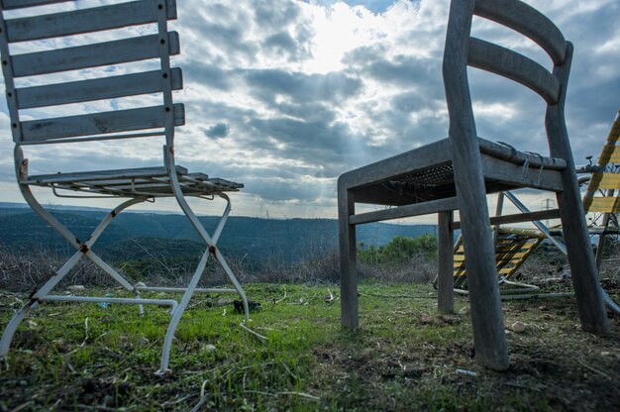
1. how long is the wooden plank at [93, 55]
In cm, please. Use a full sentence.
The object referred to as the wooden plank at [93, 55] is roughly 37.2 cm long.
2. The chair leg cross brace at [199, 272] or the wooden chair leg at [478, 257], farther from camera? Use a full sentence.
Between the chair leg cross brace at [199, 272] and the wooden chair leg at [478, 257], the one lying at greater depth is the chair leg cross brace.
